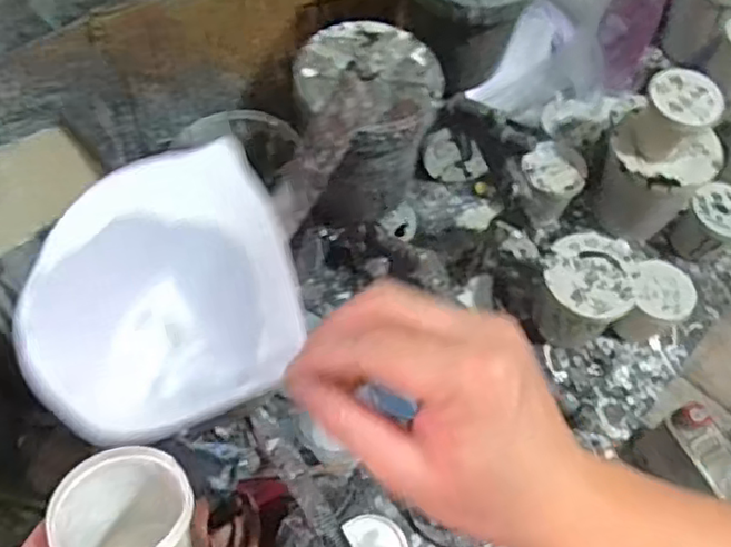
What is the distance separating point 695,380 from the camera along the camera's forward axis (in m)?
1.41

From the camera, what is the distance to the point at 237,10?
62.7cm

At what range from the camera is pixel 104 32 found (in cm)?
58.8

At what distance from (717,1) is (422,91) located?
1.871 ft

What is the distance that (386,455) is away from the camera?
296 millimetres

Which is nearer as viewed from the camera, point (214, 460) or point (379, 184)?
point (379, 184)

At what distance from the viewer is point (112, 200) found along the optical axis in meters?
0.32

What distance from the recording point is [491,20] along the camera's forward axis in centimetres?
53.3

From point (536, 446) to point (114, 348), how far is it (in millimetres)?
185

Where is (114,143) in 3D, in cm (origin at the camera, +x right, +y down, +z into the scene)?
(-23.1, -11.9, 68.1)

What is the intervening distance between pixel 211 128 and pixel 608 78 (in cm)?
48.0

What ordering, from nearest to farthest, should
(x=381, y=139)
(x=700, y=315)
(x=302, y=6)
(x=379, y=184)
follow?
1. (x=381, y=139)
2. (x=379, y=184)
3. (x=302, y=6)
4. (x=700, y=315)

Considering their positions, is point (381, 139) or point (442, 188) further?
point (442, 188)

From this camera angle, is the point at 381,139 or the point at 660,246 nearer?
the point at 381,139

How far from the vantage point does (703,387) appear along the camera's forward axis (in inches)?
55.34

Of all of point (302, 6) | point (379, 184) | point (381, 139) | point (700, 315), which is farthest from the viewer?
point (700, 315)

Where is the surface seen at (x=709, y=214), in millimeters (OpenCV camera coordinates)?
(359, -62, 772)

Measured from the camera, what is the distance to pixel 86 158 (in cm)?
61.3

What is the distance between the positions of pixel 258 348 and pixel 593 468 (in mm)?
153

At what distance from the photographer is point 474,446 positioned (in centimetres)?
27.2

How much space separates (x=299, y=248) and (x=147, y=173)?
470mm

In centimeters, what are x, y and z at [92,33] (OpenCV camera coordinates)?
(-21.4, -18.8, 58.2)

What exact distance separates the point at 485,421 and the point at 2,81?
0.48m
